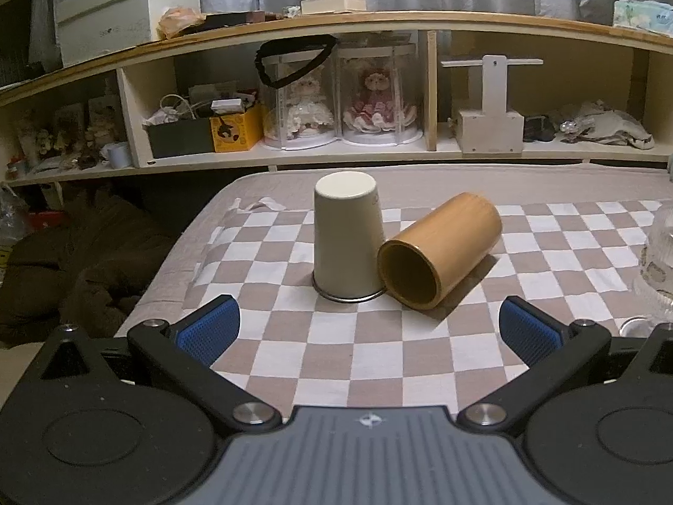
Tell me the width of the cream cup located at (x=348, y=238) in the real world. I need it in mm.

66 mm.

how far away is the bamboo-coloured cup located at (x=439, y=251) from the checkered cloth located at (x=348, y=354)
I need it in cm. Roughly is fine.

12 cm.

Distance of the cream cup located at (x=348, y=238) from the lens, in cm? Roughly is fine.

35 cm.

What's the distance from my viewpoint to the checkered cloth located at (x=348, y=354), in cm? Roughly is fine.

31 cm.

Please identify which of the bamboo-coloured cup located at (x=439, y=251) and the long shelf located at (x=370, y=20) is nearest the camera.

The bamboo-coloured cup.

